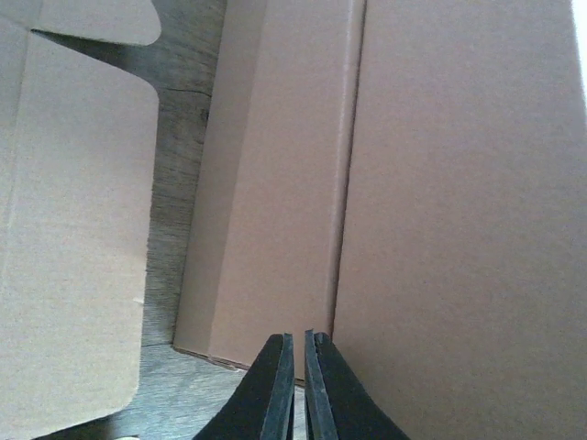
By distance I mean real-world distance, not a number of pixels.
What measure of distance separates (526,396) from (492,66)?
0.077 m

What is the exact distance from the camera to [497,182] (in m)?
0.083

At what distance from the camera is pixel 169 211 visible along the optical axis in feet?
0.669

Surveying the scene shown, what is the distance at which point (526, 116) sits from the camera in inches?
3.25

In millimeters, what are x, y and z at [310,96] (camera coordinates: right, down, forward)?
(5, -49, 138)

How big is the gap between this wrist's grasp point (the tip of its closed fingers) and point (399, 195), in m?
0.051

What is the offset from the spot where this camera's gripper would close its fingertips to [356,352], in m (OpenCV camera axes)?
(0.015, 0.000, 0.001)

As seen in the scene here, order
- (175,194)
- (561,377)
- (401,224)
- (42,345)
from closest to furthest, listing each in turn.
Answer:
1. (561,377)
2. (401,224)
3. (42,345)
4. (175,194)

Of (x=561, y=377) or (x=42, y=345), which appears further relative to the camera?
(x=42, y=345)

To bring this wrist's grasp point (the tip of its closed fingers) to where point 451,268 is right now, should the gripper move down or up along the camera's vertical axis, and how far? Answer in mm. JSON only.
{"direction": "up", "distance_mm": 24}

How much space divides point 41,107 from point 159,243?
8.3 centimetres

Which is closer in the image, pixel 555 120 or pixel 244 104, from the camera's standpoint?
pixel 555 120

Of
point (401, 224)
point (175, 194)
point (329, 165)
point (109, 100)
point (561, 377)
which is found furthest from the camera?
point (175, 194)

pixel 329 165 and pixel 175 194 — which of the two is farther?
pixel 175 194

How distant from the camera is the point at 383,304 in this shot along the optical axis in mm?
95

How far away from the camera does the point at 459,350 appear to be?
8.0 centimetres

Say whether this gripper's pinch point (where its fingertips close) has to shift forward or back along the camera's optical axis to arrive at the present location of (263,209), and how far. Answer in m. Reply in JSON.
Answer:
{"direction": "forward", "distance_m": 0.057}

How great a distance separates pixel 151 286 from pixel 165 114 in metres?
0.099

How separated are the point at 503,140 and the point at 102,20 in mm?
192

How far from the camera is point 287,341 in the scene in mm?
87

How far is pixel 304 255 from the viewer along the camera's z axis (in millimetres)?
120

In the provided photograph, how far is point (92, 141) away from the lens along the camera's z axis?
0.169m

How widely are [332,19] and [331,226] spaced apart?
0.278 feet

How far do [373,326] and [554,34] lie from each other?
8.2 cm

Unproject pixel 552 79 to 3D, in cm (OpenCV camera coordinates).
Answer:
(5.8, -3.3, 8.1)

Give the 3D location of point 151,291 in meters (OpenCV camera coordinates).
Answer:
(-0.078, 0.037, 0.192)

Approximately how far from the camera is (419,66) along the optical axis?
0.106m
